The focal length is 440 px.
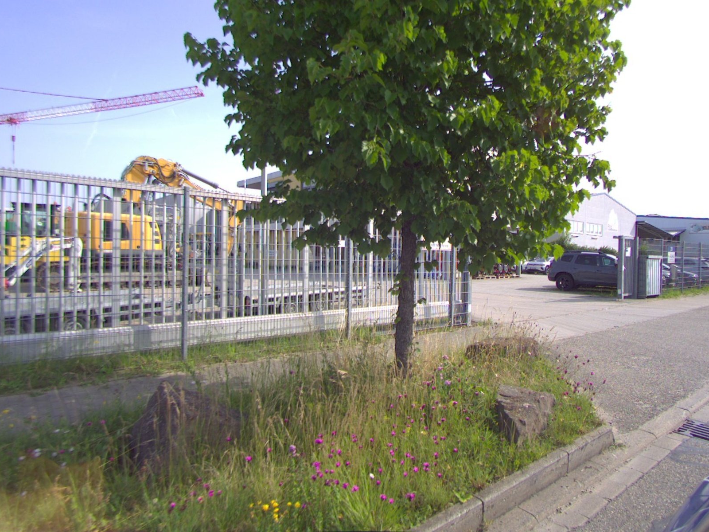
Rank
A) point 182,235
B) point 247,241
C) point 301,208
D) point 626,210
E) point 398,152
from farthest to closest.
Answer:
point 626,210 → point 247,241 → point 182,235 → point 301,208 → point 398,152

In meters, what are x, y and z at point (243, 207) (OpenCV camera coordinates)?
(-0.84, -0.43, 3.35)

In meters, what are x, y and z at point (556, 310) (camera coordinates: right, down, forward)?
(5.17, 1.11, 11.17)

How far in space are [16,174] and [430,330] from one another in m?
6.23

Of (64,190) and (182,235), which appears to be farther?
(182,235)

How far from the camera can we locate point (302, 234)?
3.25 m

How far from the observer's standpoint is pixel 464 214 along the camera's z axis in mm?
2741

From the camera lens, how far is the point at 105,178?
4.90 m

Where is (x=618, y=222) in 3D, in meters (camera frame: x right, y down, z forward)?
(32.66, -5.13, 53.63)

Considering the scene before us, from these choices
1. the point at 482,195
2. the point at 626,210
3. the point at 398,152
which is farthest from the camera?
the point at 626,210

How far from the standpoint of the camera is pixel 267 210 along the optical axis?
305 cm

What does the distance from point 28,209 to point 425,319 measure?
20.8ft

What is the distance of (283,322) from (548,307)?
8.50m

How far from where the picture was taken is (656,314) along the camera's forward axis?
11.0m

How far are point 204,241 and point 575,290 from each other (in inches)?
659

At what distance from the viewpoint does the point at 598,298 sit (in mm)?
14538

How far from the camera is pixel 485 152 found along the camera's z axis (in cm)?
324

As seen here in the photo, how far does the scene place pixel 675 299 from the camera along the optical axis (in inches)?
570

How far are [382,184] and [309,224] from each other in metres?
0.86

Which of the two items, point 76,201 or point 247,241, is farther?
point 247,241

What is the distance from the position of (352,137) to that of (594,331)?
7.61 meters

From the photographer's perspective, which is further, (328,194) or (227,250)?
(227,250)

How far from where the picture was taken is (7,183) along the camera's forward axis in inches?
179
